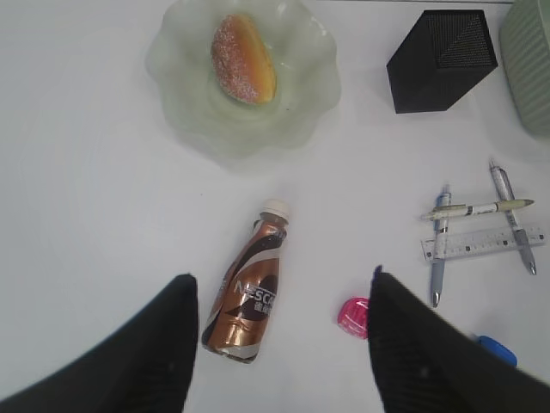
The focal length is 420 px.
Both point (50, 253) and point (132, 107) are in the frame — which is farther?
point (132, 107)

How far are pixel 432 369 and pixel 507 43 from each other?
617 mm

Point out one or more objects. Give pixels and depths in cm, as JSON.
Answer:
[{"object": "coffee bottle", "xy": [250, 297], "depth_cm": 40.9}]

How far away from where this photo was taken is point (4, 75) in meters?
0.492

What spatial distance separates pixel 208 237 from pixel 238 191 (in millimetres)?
64

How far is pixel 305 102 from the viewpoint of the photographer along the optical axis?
51.2 centimetres

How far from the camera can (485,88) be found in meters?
0.578

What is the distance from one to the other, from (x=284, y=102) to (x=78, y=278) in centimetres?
30.7

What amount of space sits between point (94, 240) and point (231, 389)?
214 millimetres

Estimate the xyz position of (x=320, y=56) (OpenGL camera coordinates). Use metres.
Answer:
(0.053, 0.162, -0.506)

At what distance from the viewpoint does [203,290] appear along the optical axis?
460mm

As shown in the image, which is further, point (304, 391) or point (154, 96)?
point (154, 96)

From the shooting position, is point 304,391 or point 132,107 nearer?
point 304,391

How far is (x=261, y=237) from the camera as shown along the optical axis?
44.0 centimetres

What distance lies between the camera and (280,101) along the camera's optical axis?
0.528 m

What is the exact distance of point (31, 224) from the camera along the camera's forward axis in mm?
454

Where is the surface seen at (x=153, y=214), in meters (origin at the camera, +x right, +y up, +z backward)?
(-0.138, -0.025, -0.474)

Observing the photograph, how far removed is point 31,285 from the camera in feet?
1.441
